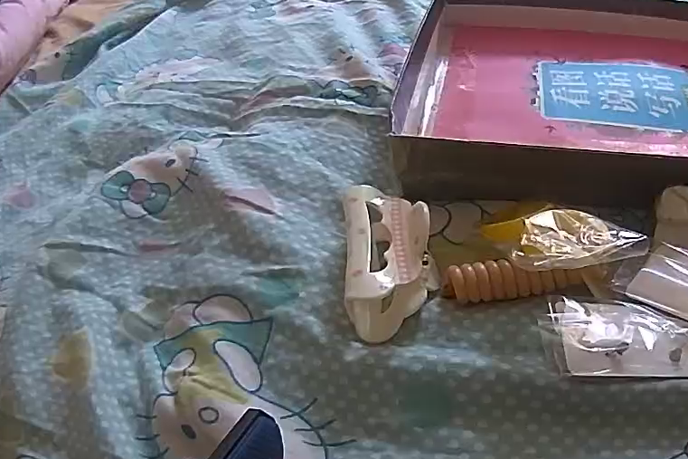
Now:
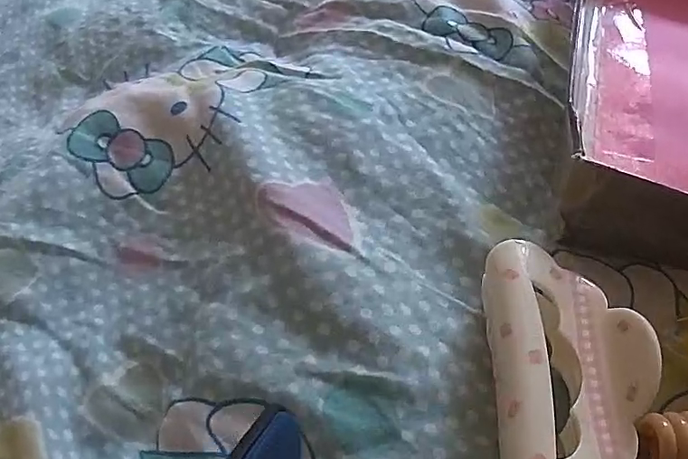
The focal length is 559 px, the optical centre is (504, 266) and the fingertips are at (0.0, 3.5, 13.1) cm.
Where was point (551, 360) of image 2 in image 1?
[372, 234]
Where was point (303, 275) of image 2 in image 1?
[245, 228]
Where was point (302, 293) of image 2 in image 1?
[245, 237]
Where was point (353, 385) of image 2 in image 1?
[273, 275]
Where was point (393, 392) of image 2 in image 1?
[294, 274]
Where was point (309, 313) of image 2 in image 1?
[249, 246]
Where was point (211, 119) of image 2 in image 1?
[190, 164]
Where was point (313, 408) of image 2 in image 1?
[250, 289]
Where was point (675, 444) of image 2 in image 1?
[462, 280]
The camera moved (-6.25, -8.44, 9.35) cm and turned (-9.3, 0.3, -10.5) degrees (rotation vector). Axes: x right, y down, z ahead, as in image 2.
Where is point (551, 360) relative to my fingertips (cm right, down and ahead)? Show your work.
Same point in image 1: (372, 234)
Lens distortion: small
Without the rotation = (372, 234) rotated by (9.3, -0.3, 10.5) degrees = (382, 117)
Shift in y = 117 − 360 = -243 px
Pixels from centre = 117 − 266 = -149 px
Depth = (focal length × move down − pixels from centre × move ahead) ÷ shift = (559 × (-8.44) − (-149) × 9.35) ÷ (-243) = (-4717.96 − (-1393.15)) ÷ (-243) = -3324.81 ÷ (-243) = 13.7 cm
Right of the camera = (x − centre x) × depth ÷ focal length = (551 − 504) × 13.7 ÷ 559 = 1.2 cm
Down from the camera = (y − centre y) × depth ÷ focal length = (360 − 266) × 13.7 ÷ 559 = 2.3 cm
Offset = (right, down, depth) − fingertips = (1.2, 2.3, 13.7) − (0.0, 3.5, 13.1) = (1.2, -1.2, 0.6) cm
If I closed now, would that point be between the fingertips? maybe
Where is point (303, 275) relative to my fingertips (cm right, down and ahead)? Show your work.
Same point in image 1: (245, 228)
Lens distortion: noticeable, but triangulation still works here
Without the rotation = (245, 228) rotated by (9.3, -0.3, 10.5) degrees = (253, 86)
Shift in y = 86 − 275 = -189 px
Pixels from centre = 86 − 266 = -180 px
Depth = (focal length × move down − pixels from centre × move ahead) ÷ shift = (559 × (-8.44) − (-180) × 9.35) ÷ (-189) = (-4717.96 − (-1683)) ÷ (-189) = -3034.96 ÷ (-189) = 16.1 cm
Right of the camera ≈ -6.1 cm
Down from the camera ≈ 0.3 cm
Offset = (right, down, depth) − fingertips = (-6.1, 0.3, 16.1) − (0.0, 3.5, 13.1) = (-6.1, -3.2, 3.0) cm
If I closed now, would that point be between the fingertips? no
